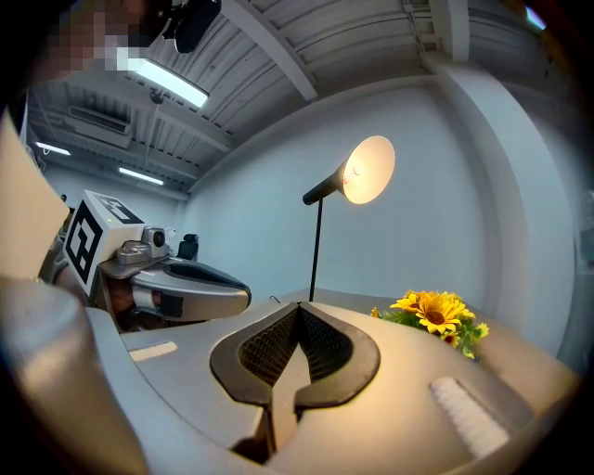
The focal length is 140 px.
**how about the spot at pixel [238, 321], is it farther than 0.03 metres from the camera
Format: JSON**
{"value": true}

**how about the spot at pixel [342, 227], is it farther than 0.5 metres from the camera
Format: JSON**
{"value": true}

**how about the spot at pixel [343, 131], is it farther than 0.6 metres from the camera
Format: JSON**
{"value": true}

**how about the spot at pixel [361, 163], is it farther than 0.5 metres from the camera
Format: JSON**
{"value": false}

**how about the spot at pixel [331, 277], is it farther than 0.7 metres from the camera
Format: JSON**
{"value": true}

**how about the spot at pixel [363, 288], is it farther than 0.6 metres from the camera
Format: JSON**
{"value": true}

